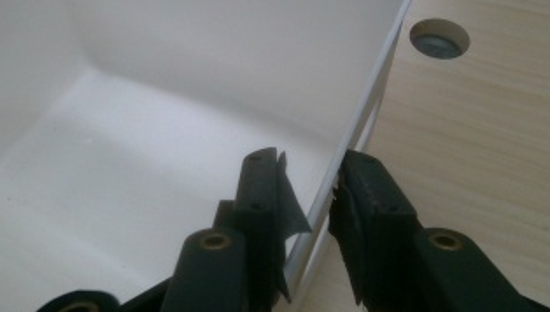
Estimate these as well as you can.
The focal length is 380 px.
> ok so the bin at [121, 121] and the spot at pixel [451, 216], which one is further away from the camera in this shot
bin at [121, 121]
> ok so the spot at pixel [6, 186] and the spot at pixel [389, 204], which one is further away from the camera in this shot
spot at pixel [6, 186]
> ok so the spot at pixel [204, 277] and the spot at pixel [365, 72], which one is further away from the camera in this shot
spot at pixel [365, 72]
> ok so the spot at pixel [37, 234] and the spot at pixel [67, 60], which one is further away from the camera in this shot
spot at pixel [67, 60]
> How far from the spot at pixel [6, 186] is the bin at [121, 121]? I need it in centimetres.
8.8
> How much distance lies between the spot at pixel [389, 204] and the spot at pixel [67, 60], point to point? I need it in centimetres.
29.0
